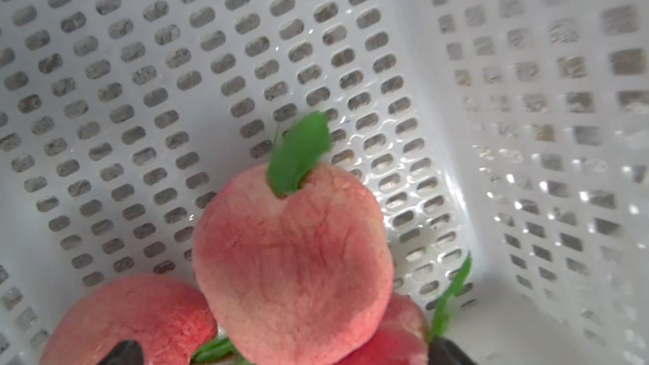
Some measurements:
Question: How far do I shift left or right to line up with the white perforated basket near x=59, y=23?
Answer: Roughly 3.5 in left.

